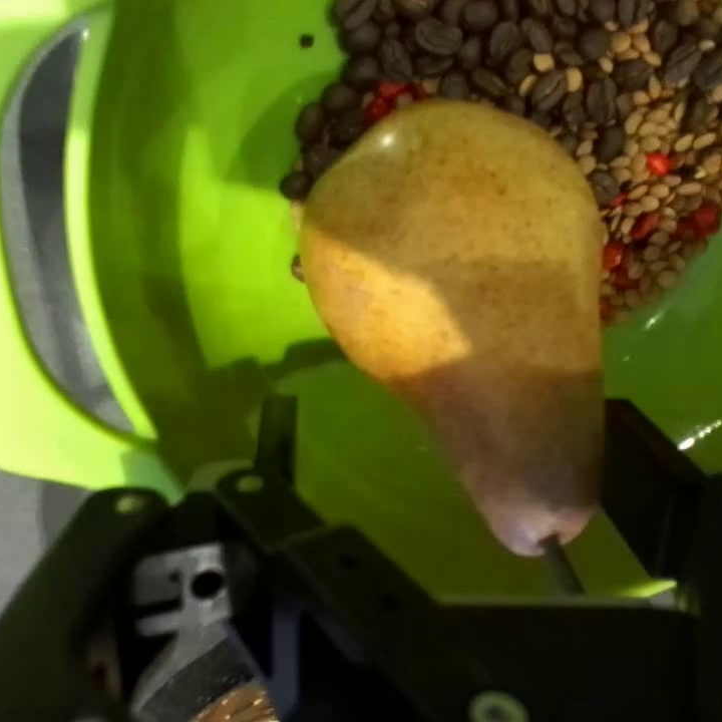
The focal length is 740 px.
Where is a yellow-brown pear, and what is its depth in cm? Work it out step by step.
Location: (451, 234)
Endpoints: (362, 139), (601, 428)
Span in pixels = sqrt((601 - 362)^2 + (428 - 139)^2) = 375 px
Real span ≈ 7.6 cm
Depth = focal length * real span / span in pixels = 740 * 7.6 / 375 = 15.0 cm
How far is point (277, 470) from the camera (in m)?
0.129
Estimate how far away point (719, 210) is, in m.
0.204
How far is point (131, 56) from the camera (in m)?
0.127
